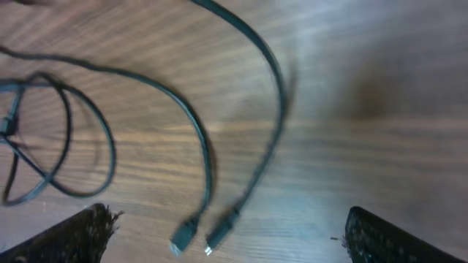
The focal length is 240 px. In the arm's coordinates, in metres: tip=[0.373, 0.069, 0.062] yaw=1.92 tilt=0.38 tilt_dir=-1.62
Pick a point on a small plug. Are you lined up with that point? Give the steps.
Small plug: pixel (184, 234)
Going straight down, the gripper lands at: (268, 154)
Error right in the picture ~ -0.070 m
Error up in the picture ~ -0.083 m
Picture right, in the arm's axes = (cos(yaw), sin(yaw)) = (cos(1.92), sin(1.92)) = (-0.342, 0.940)
Picture up, in the arm's axes = (-sin(yaw), cos(yaw)) = (-0.940, -0.342)
Move = error right * picture right + error up * picture up = -0.070 * (-0.342, 0.940) + (-0.083) * (-0.940, -0.342) = (0.102, -0.037) m
Goal = tip + move = (0.373, 0.069) + (0.102, -0.037) = (0.475, 0.032) m
Distance to move = sqrt(0.102**2 + (-0.037)**2) = 0.109 m
Lined up (within 0.02 m)? 0.109 >= 0.02, so no
